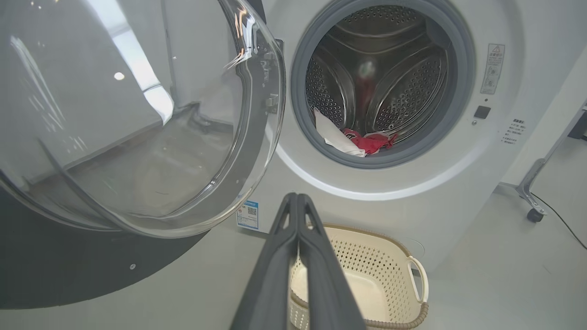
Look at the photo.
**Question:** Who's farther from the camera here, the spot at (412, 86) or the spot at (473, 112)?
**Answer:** The spot at (412, 86)

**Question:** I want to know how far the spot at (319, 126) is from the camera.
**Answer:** 42.5cm

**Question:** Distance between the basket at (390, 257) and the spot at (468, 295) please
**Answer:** 24.1cm

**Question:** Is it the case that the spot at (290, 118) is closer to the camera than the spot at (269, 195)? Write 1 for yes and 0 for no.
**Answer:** 1

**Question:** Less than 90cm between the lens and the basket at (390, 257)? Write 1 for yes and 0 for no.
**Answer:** 1

